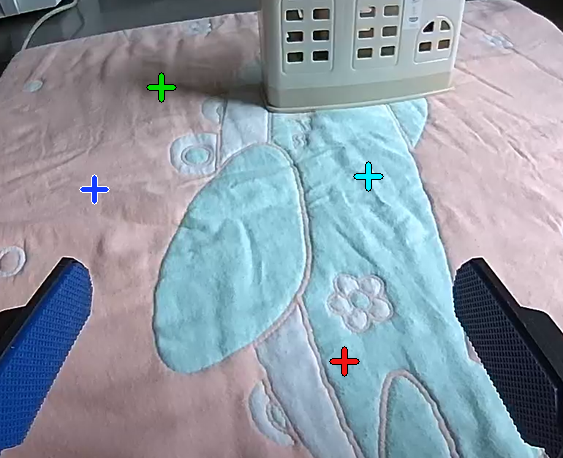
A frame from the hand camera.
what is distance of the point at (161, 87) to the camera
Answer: Approximately 17.0 inches.
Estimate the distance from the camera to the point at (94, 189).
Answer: The camera is 12.9 inches from the point at (94, 189).
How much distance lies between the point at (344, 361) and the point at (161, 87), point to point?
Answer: Just about 13.0 inches.
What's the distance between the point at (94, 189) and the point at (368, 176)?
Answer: The distance is about 8.3 inches.
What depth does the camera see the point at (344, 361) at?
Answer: Maybe 9.4 inches.
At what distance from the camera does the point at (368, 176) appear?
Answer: About 13.2 inches.
